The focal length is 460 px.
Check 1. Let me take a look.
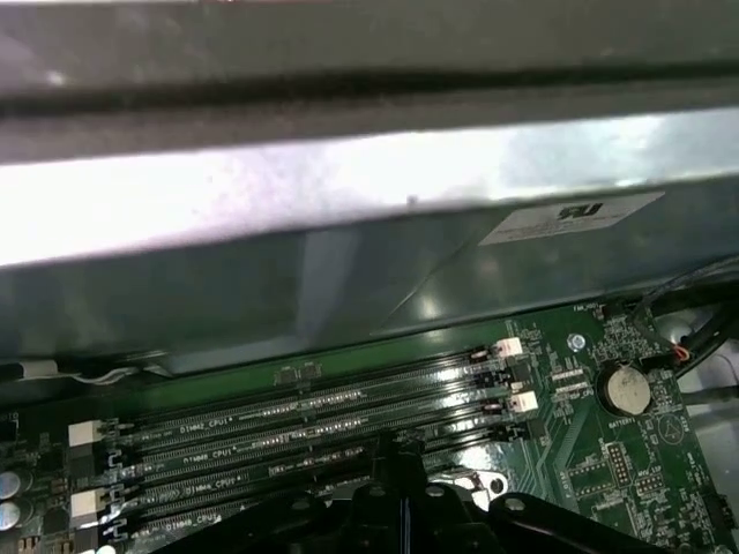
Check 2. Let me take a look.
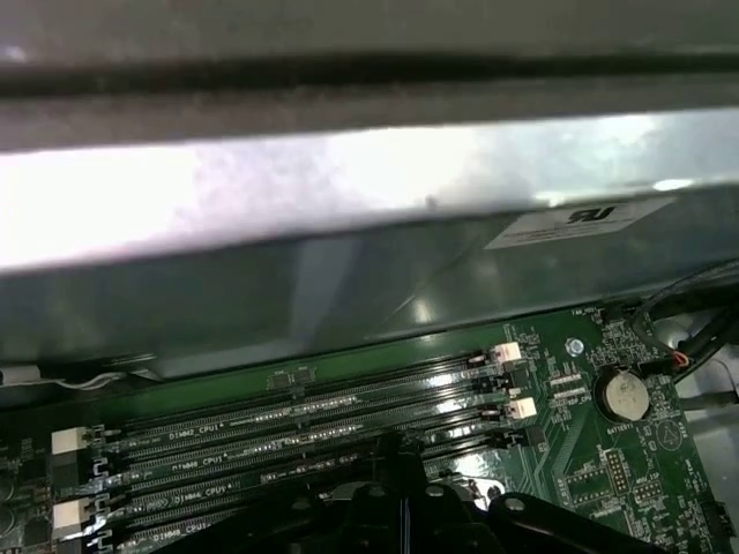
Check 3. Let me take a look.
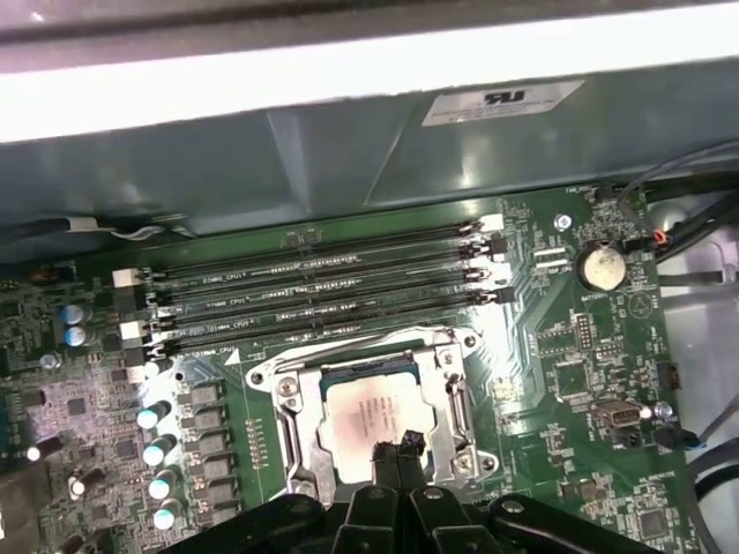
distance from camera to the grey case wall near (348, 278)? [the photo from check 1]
9.7 cm.
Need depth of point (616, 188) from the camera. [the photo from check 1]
3.7 cm.
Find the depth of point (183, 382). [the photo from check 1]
16.6 cm.
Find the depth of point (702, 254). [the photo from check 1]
15.7 cm.
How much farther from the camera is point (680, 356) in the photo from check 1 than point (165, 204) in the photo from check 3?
3.2 cm.
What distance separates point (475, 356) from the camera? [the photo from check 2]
18.1 cm.
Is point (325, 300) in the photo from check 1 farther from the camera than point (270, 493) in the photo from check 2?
No.
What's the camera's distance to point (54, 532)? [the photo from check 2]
12.9 cm.
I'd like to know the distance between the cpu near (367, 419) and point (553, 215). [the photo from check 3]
12.5 cm.
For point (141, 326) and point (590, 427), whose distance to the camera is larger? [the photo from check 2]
Point (590, 427).
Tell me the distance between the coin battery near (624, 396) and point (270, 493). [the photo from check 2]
14.5 cm.
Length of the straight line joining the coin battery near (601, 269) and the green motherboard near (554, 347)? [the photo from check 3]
4.1 cm.
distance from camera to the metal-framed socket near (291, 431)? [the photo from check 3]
19.4 cm.
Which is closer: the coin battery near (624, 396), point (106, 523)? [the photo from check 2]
Point (106, 523).
